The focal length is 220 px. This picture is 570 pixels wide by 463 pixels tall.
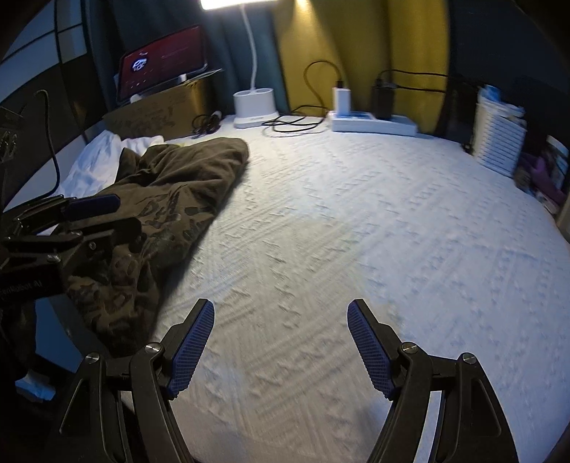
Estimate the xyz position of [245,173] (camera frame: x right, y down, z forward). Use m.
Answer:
(-0.056, -0.084, 0.311)

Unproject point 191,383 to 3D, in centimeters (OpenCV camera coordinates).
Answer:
(-6.8, 10.9, 12.5)

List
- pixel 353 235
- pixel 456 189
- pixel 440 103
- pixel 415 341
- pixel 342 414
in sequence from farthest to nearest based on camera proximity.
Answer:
1. pixel 440 103
2. pixel 456 189
3. pixel 353 235
4. pixel 415 341
5. pixel 342 414

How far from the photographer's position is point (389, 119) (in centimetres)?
38.1

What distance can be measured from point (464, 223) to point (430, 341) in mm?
158

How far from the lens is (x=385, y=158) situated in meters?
0.32

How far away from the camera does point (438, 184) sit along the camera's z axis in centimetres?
25.9

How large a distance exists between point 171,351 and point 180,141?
487mm

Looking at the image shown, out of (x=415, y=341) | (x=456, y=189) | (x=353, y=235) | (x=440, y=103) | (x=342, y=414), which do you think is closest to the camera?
(x=342, y=414)

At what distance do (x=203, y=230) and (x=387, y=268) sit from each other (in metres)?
0.19

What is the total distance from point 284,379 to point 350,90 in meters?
0.51

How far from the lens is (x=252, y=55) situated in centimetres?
38.7

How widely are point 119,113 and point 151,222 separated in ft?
1.39

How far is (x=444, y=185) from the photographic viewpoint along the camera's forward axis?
25.7cm

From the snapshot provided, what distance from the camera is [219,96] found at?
497 mm

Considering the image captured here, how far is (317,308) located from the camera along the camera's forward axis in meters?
0.16

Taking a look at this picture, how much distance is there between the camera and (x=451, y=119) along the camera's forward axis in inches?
13.44

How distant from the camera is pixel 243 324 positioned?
0.16 m

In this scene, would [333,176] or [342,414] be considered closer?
[342,414]

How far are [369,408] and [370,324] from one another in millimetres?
76

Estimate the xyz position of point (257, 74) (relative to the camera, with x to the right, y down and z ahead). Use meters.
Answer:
(-0.063, -0.372, 0.431)

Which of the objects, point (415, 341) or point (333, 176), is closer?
point (415, 341)

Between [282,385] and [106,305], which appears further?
[106,305]
